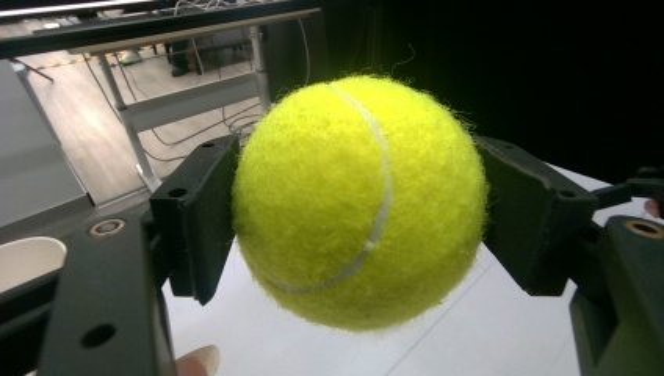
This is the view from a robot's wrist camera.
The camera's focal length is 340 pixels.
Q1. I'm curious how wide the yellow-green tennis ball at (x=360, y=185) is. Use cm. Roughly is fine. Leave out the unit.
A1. 7

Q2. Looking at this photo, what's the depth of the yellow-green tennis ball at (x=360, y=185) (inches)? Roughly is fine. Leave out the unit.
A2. 3

